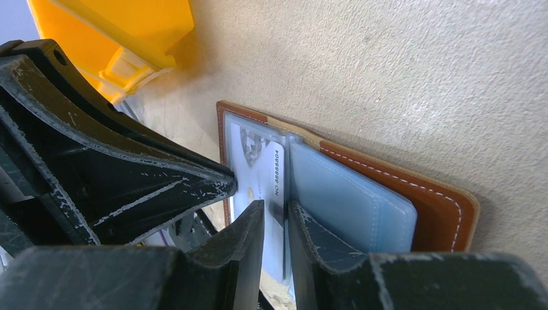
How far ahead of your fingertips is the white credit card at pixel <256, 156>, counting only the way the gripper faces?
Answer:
That'd be 1 inch.
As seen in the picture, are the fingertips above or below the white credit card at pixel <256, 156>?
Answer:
In the picture, the fingertips are below the white credit card at pixel <256, 156>.
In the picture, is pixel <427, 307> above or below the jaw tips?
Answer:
Pixel <427, 307> appears below the jaw tips in the picture.
